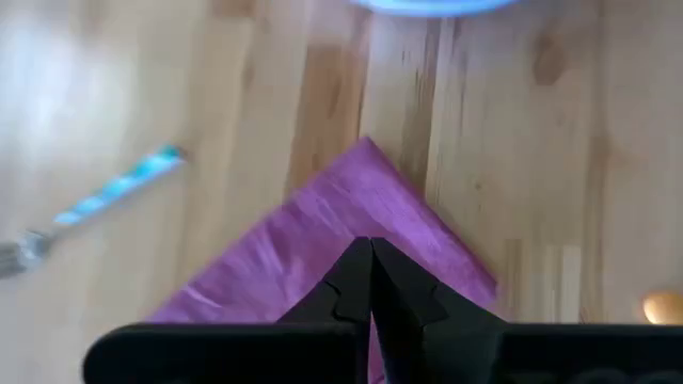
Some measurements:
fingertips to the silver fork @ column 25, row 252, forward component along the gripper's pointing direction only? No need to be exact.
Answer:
Roughly 13 cm ahead of the tips.
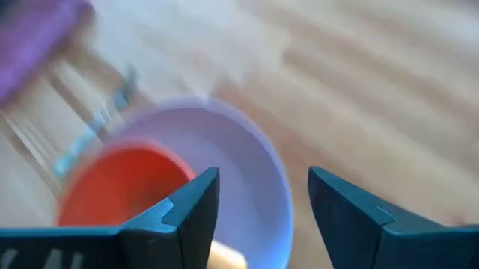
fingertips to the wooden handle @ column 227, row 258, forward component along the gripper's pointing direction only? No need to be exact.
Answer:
Roughly 9 cm ahead of the tips.
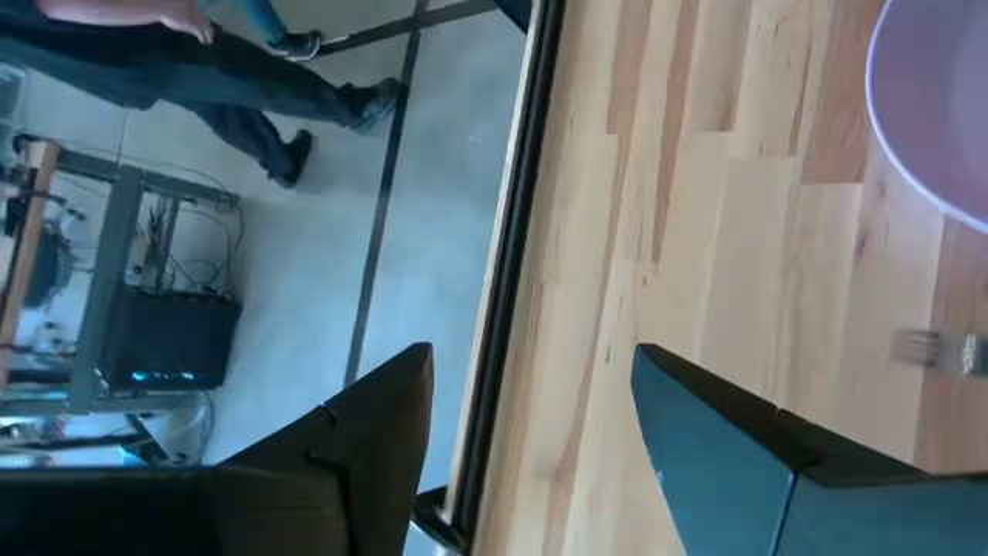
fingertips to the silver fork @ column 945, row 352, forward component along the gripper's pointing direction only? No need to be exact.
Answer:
Roughly 18 cm ahead of the tips.
